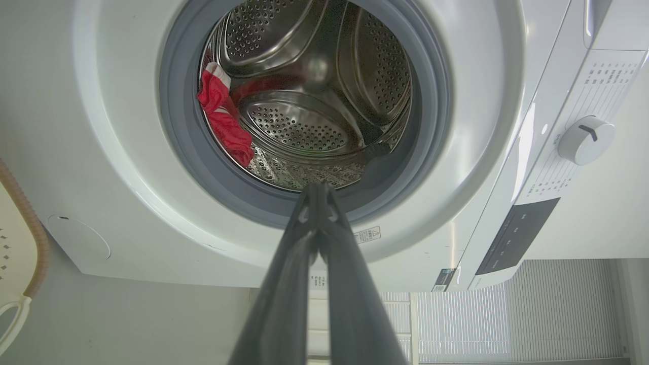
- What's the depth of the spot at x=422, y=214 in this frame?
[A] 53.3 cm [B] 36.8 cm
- B
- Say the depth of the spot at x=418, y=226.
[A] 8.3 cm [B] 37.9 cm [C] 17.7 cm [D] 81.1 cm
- B
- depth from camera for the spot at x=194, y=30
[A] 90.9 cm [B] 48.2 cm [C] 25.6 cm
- C
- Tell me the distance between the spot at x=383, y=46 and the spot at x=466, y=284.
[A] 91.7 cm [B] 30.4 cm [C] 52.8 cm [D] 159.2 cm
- C
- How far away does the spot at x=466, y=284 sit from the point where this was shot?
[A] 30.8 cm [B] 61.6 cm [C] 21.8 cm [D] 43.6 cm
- D
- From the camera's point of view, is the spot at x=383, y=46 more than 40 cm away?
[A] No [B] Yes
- B
